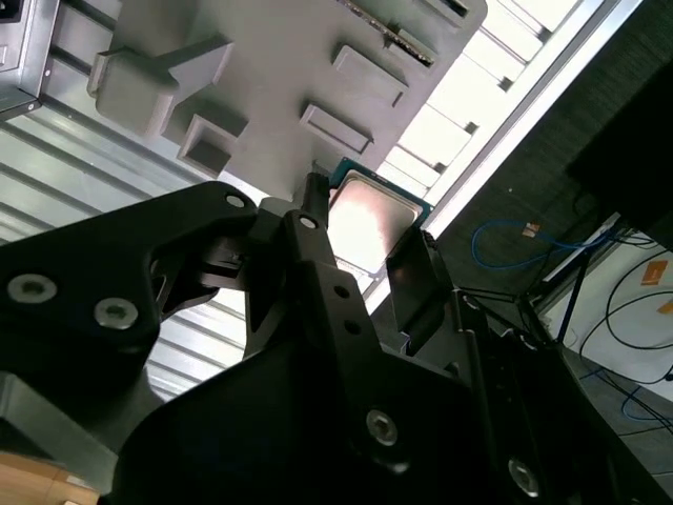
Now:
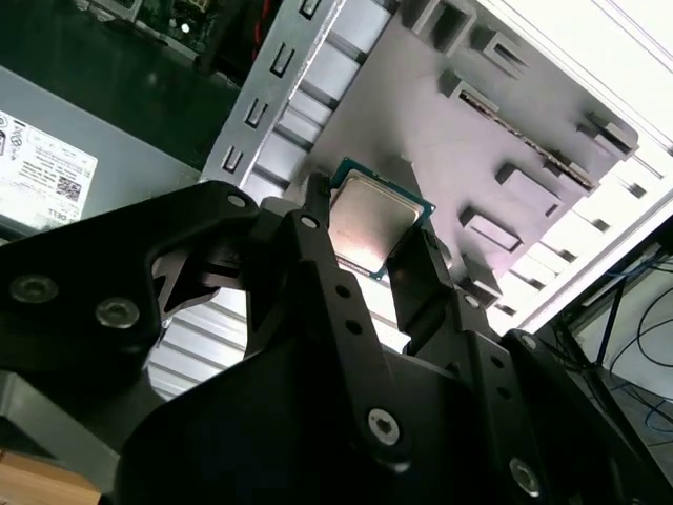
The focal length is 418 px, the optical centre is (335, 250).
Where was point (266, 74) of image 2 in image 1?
out of view
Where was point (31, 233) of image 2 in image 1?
out of view
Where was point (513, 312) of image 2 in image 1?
hidden
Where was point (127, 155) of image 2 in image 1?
out of view
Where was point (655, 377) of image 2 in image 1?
[627, 360]
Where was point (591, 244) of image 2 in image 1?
[461, 151]
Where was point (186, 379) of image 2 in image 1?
hidden
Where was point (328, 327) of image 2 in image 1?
on the gripper
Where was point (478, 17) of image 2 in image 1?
out of view
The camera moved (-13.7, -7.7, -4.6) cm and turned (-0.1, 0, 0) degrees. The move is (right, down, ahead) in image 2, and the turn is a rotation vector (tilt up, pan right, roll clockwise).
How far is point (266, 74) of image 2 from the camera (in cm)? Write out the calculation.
Match in image 1: out of view, so can't triangulate
Depth: about 15.1 cm
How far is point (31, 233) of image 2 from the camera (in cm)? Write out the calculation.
Match in image 1: out of view, so can't triangulate
Depth: about 20.6 cm
